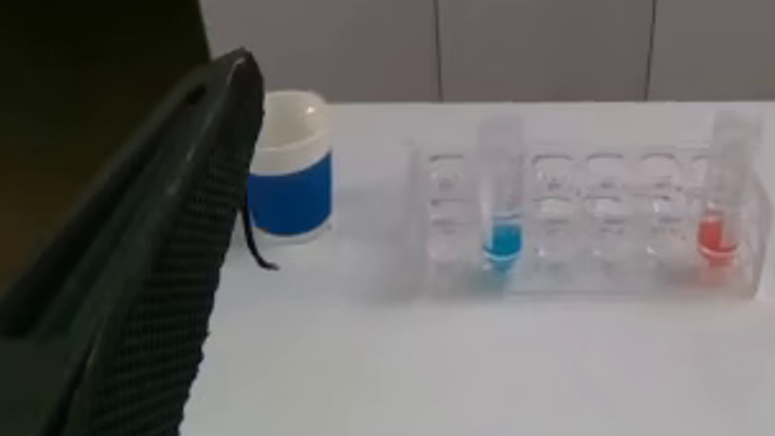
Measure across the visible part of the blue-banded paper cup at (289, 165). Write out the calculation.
Real size: about 10.4 cm
Opposite edges: (289, 93), (289, 238)
Apparent size = 238 - 93 = 145 px
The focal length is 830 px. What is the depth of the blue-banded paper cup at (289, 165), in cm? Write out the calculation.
Depth = focal length * real size / apparent size = 830 * 10.4 / 145 = 59.5 cm
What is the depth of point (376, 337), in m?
0.53
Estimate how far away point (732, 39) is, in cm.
141.7
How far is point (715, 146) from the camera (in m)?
0.54
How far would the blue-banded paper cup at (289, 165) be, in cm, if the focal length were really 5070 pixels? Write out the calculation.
Depth = focal length * real size / apparent size = 5070 * 10.4 / 145 = 363.6 cm
